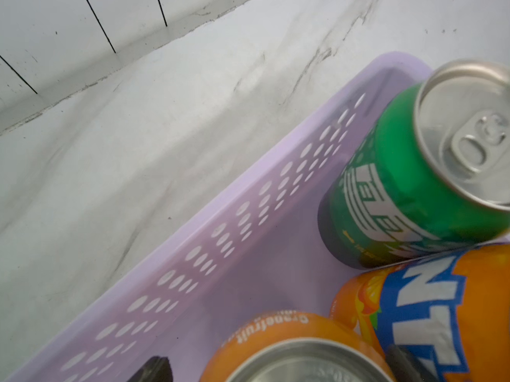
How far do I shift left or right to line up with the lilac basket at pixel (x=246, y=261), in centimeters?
Estimate: 1.1cm left.
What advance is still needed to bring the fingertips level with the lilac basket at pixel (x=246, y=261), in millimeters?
The lilac basket at pixel (x=246, y=261) is 83mm ahead.
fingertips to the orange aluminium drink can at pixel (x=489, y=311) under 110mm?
Yes.
